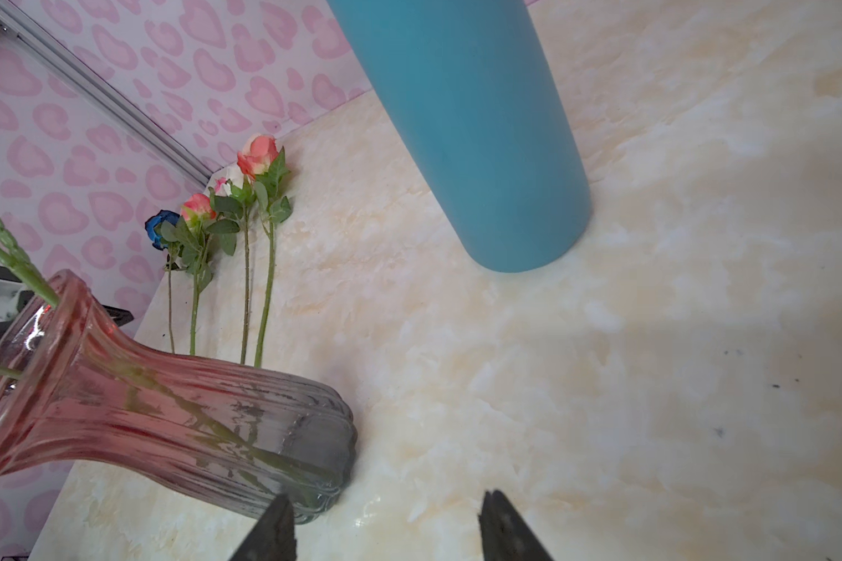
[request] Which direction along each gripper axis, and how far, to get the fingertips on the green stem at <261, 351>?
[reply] It's 14.0 centimetres left, 15.7 centimetres down and 30.4 centimetres forward.
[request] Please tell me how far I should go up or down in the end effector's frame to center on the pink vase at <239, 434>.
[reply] The TCP, moving up or down in the gripper's own frame to center on the pink vase at <239, 434>, needs to go 8.9 centimetres down.
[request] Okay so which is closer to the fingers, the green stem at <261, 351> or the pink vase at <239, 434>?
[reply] That's the pink vase.
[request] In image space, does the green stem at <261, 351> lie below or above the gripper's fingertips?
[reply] The green stem at <261, 351> appears above the gripper's fingertips in the 2D image.
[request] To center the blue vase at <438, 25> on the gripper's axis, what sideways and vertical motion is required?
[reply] Roughly 2.5 centimetres right and 11.4 centimetres up.
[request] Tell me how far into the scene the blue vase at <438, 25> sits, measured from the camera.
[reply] Close to 15.7 centimetres.
